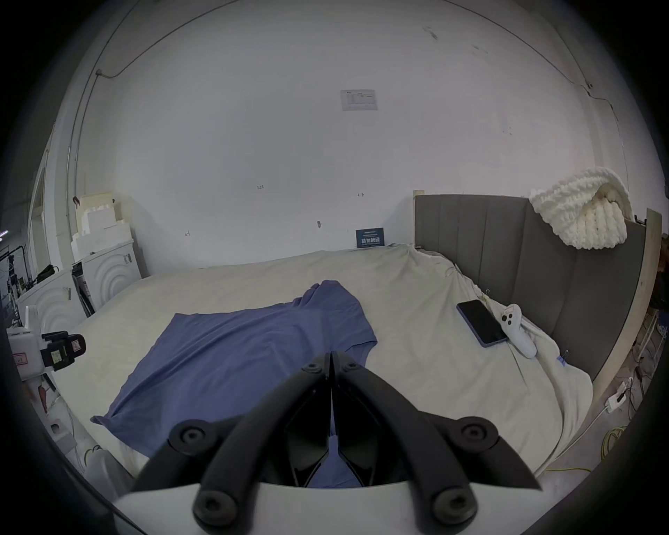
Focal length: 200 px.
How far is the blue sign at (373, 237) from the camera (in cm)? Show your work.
True size ≈ 17.4 cm
Endpoints: (356, 239), (383, 237)
Size in the image = √((383 - 356)² + (239 - 237)²) = 27 px
Depth = focal length × true size / size in the image = 200 × 17.4 / 27 = 128.9 cm
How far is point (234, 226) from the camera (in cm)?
117.7
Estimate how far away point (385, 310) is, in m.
0.516
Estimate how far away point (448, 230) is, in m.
0.716
